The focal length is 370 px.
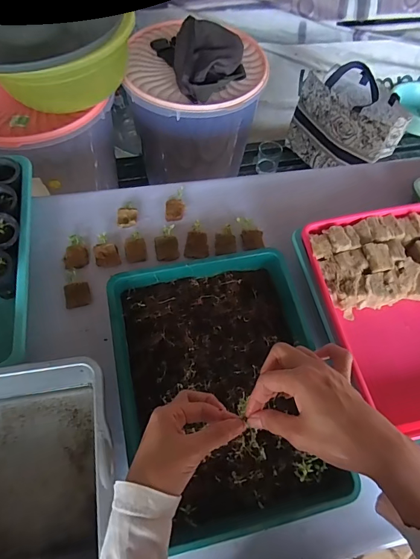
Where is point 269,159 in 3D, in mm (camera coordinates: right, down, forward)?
(192, -390, 1205)

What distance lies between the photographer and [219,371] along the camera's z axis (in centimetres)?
51.5

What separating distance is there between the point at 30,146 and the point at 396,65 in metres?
1.338

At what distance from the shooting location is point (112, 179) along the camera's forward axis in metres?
1.013

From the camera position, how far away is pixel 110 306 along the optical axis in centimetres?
51.1

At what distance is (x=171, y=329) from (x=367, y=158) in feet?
2.683

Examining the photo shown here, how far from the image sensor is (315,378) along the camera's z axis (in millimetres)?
303

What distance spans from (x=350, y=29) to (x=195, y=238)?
3.905 ft

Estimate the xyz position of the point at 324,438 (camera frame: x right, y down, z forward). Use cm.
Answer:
(9.0, 12.4, 29.1)

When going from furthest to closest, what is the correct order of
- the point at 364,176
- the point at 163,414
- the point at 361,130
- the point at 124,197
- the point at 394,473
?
the point at 361,130, the point at 364,176, the point at 124,197, the point at 163,414, the point at 394,473

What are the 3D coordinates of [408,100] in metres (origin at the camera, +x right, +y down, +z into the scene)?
(0.778, -0.700, 1.457)

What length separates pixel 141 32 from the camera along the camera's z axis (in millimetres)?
924

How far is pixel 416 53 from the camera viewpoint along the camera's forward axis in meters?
1.407

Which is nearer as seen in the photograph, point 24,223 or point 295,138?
point 24,223

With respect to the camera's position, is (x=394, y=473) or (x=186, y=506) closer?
(x=394, y=473)

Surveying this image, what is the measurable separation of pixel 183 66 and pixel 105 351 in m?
0.587

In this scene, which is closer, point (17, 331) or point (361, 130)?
point (17, 331)

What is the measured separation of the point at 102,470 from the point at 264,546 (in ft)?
0.764

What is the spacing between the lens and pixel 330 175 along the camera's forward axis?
711mm

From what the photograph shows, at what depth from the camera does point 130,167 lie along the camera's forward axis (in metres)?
1.282

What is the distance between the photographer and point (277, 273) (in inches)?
22.13

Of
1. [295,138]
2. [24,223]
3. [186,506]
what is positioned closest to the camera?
[186,506]

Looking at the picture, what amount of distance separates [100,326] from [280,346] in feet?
1.003
